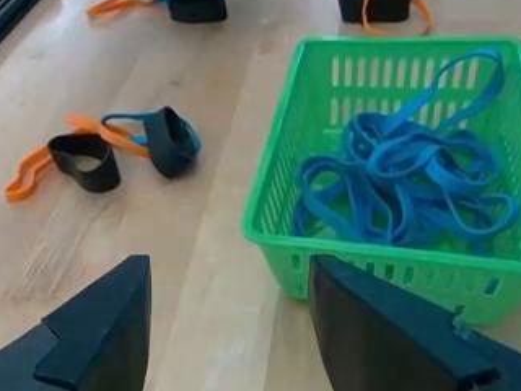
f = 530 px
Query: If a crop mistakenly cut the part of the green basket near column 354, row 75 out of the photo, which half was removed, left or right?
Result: right
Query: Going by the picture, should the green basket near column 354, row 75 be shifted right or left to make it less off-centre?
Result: left
